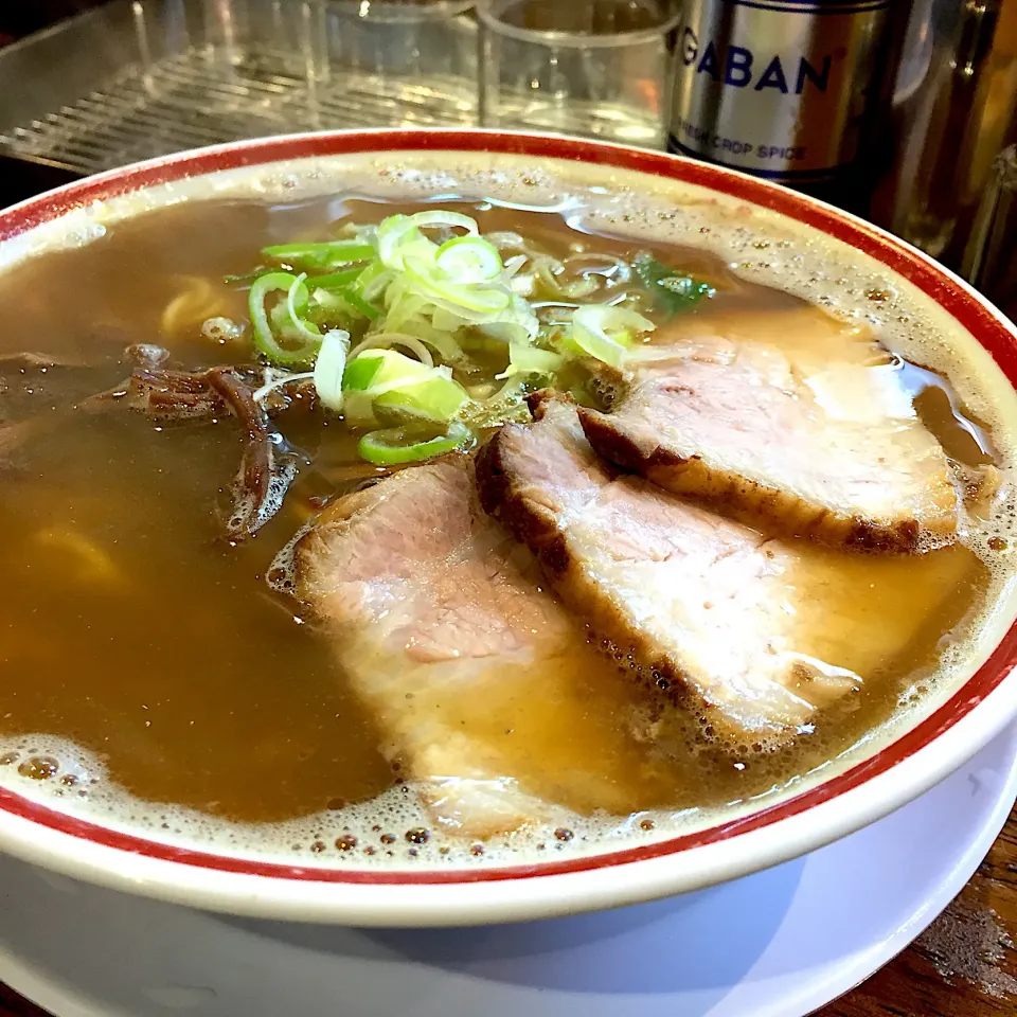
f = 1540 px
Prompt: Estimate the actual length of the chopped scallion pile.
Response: ~9.7 cm.

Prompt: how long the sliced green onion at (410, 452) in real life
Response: ~2.2 cm.

